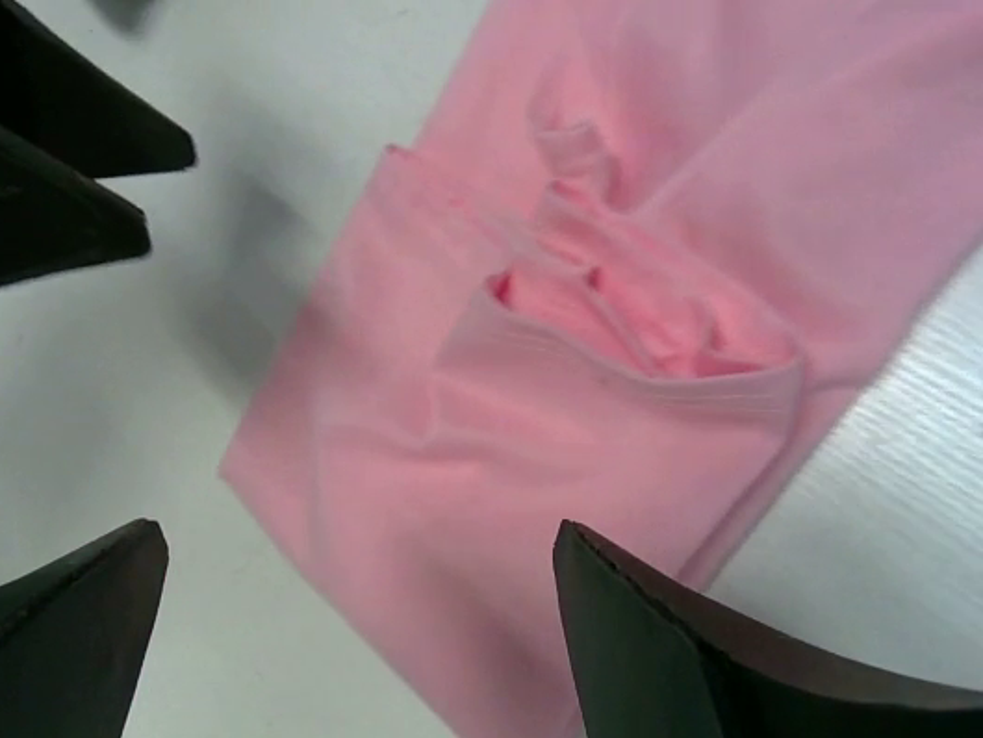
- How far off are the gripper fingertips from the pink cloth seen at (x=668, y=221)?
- 0.181 m
